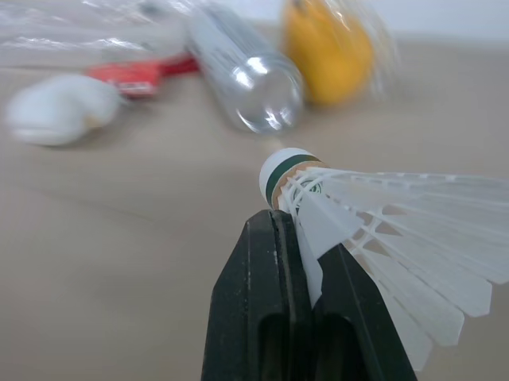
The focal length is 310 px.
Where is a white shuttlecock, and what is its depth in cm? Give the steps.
Pixel: (52, 113)
Endpoints: (11, 130), (115, 88)
Size in the image = √((115 - 11)² + (130 - 88)²) = 112 px
Actual size ≈ 7.5 cm
Distance = focal length × actual size / size in the image = 310 × 7.5 / 112 = 20.8 cm
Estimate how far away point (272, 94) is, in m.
0.215
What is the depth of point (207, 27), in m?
0.260
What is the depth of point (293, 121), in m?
0.236
